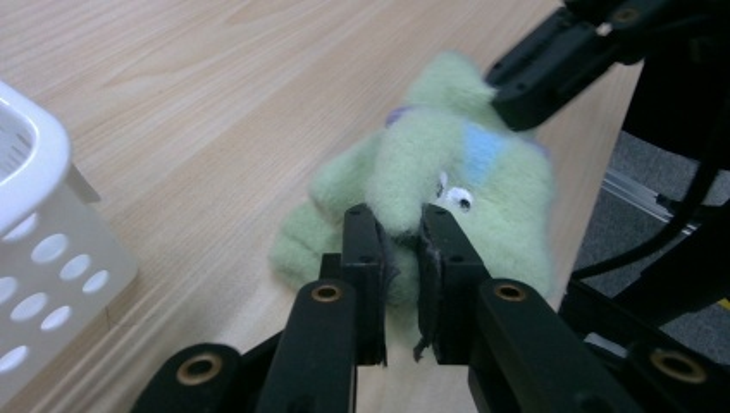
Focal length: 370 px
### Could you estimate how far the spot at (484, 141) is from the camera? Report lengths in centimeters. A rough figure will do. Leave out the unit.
13

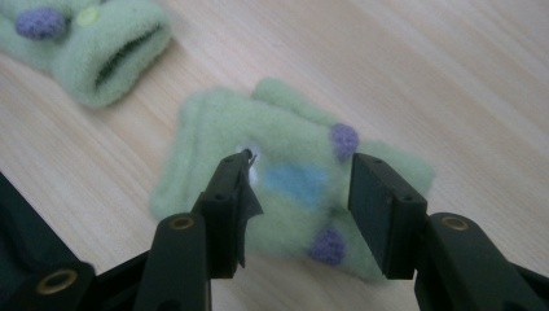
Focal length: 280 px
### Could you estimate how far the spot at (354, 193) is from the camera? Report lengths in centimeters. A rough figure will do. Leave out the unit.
10

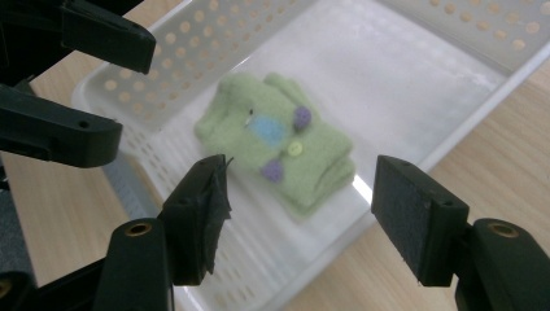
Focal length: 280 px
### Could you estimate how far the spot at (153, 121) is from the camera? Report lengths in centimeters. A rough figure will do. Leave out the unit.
26

